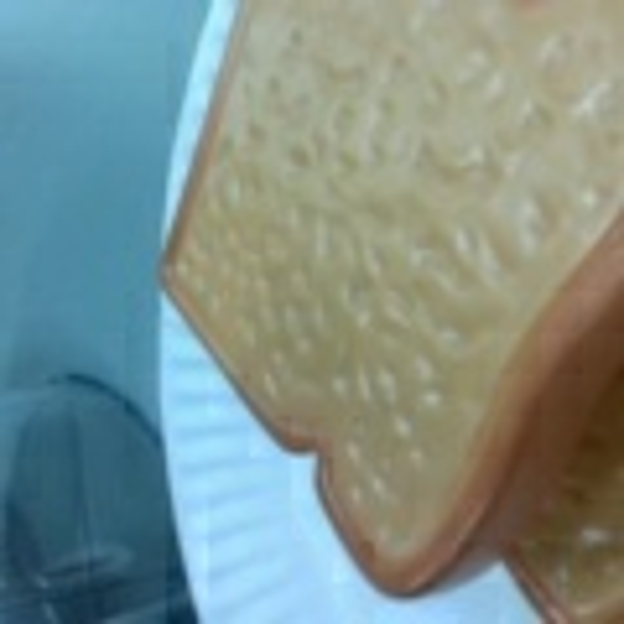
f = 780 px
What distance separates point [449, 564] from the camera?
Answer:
Approximately 9.5 cm
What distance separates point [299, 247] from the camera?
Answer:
Approximately 11.5 cm
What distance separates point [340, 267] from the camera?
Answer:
Approximately 10.8 cm
